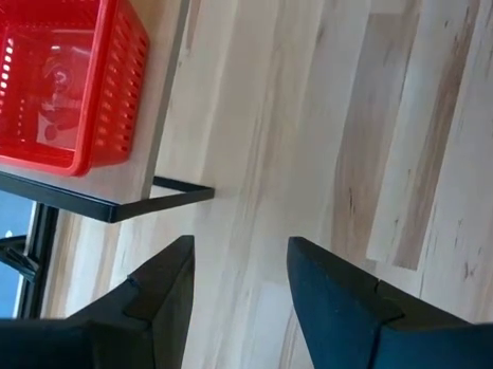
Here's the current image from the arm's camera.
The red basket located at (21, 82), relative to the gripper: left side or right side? left
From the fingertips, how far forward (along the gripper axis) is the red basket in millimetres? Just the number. 183
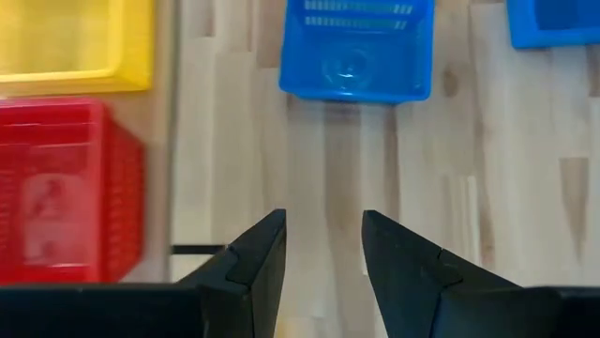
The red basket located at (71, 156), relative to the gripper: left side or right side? left
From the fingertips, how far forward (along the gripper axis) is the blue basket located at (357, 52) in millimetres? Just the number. 305
